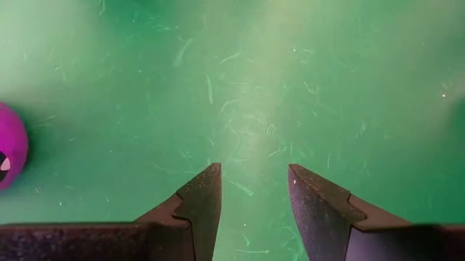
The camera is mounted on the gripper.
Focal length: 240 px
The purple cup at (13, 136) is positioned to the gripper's left.
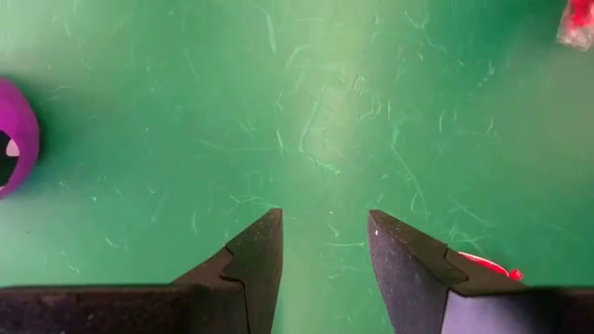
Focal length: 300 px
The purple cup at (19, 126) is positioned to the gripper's left.
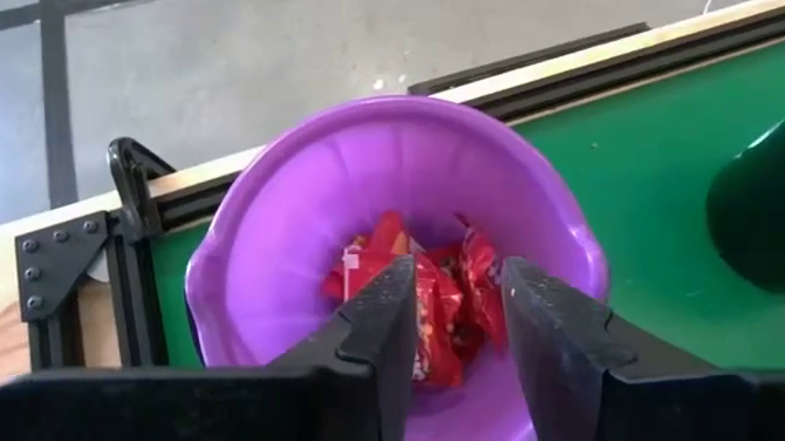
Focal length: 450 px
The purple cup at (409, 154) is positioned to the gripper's left.
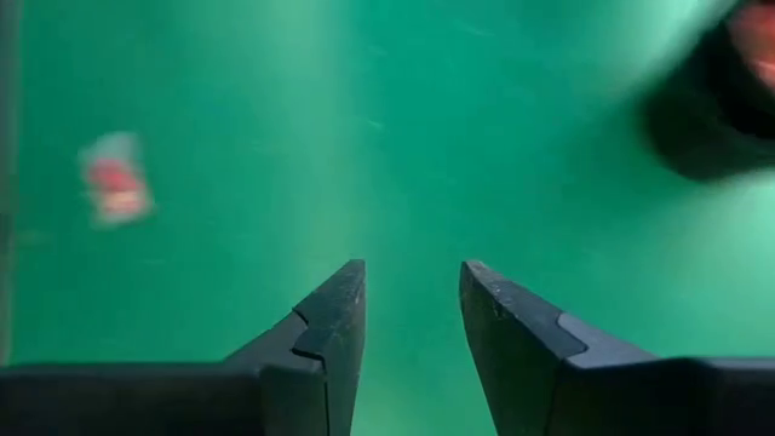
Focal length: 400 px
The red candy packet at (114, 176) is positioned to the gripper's left.
